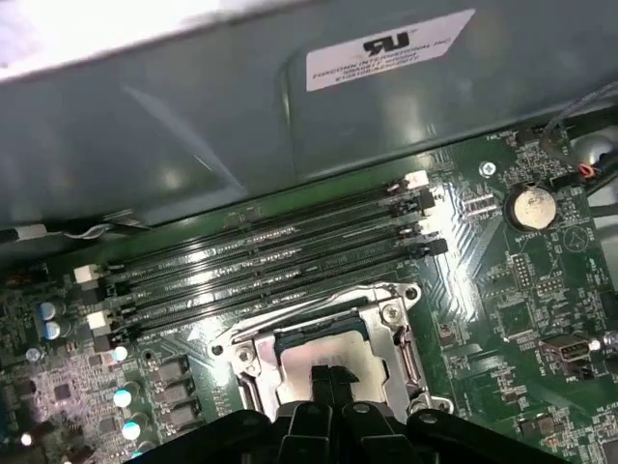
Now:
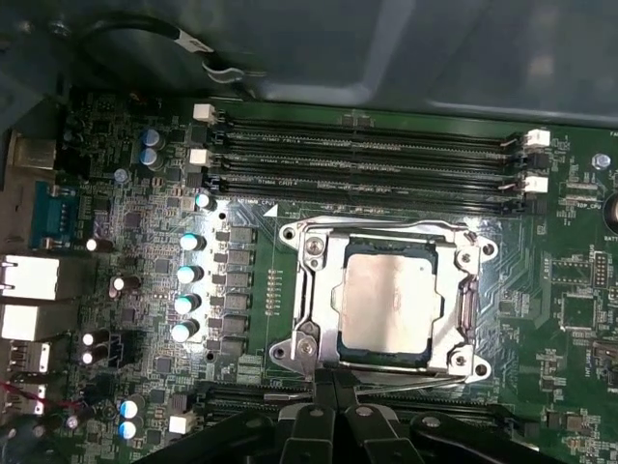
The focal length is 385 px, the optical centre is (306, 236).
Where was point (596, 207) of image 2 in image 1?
[498, 214]
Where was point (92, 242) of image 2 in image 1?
[26, 436]
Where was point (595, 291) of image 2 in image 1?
[524, 293]
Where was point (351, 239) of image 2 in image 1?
[277, 335]
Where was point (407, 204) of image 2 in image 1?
[320, 279]
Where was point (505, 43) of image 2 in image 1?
[334, 138]
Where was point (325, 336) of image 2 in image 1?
hidden
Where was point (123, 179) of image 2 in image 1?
[37, 357]
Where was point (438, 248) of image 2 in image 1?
[362, 313]
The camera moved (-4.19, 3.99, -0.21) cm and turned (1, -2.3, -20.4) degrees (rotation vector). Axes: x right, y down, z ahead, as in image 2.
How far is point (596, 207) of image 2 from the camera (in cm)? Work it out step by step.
Match in image 1: (498, 214)
Lens distortion: small
With the camera's turn undone = (498, 214) rotated by (-1, 2.3, 20.4) degrees = (512, 293)
Disparity in y = 293 - 207 = 86 px
Pixels from centre = 293 - 236 = 57 px
Depth = (focal length · move down - pixels from centre · move ahead) / disparity = (385 · 3.99 - 57 · (-0.21)) / 86 = (1536.15 - (-11.97)) / 86 = 1548.12 / 86 = 18.0 cm
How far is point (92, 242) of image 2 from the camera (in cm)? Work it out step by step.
Match in image 1: (26, 436)
Lens distortion: small
With the camera's turn undone = (26, 436) rotated by (-1, 2.3, 20.4) degrees = (-4, 333)
Disparity in x = -4 - 92 = -96 px
Pixels from centre = -4 - 306 = -310 px
Depth = (focal length · move right - pixels from centre · move ahead) / disparity = (385 · (-4.19) - (-310) · (-0.21)) / (-96) = (-1613.15 - 65.1) / (-96) = -1678.25 / (-96) = 17.5 cm
